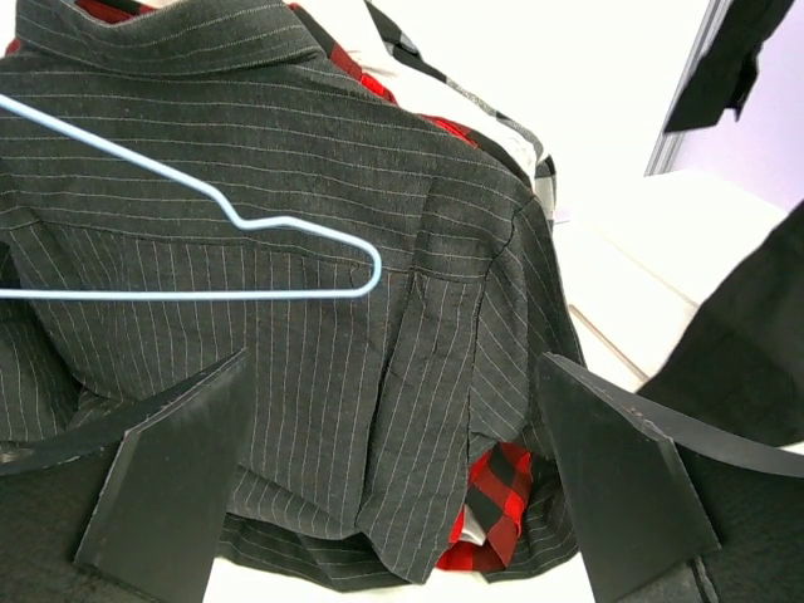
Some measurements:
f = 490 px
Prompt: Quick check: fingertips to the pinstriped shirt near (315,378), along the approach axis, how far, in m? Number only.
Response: 0.091

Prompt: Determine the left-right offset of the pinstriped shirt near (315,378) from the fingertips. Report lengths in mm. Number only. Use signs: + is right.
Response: -57

